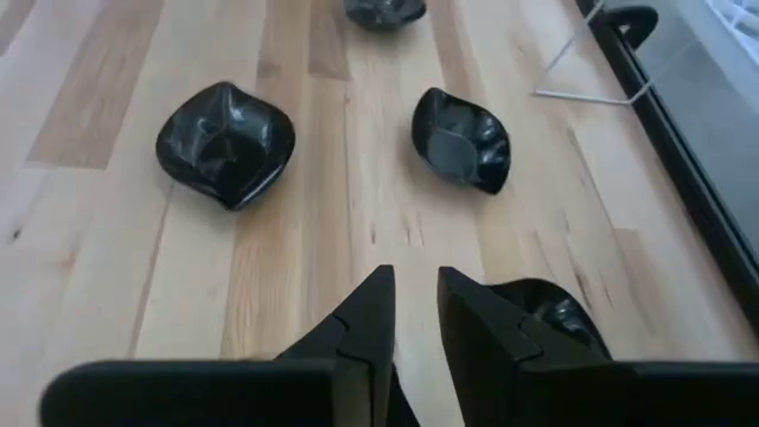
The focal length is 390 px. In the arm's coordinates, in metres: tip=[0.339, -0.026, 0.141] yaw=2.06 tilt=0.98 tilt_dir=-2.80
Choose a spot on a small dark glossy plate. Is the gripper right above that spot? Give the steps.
Small dark glossy plate: pixel (372, 21)
Going straight down, the gripper lands at: (343, 384)
Offset right in the image ≈ 0.004 m
Offset up in the image ≈ 0.325 m
Image right, in the arm's axes = (cos(yaw), sin(yaw)) = (cos(2.06), sin(2.06)) = (-0.470, 0.883)
Image up, in the arm's axes = (-sin(yaw), cos(yaw)) = (-0.883, -0.470)
Move = offset right * image right + offset up * image up = 0.004 * (-0.470, 0.883) + 0.325 * (-0.883, -0.470) = (-0.289, -0.149) m
Target = tip + move = (0.339, -0.026) + (-0.289, -0.149) = (0.050, -0.175) m
Length of the move = sqrt((-0.289)^2 + (-0.149)^2) = 0.325 m
Lined up (within 0.02 m)? 0.325 >= 0.02, so no
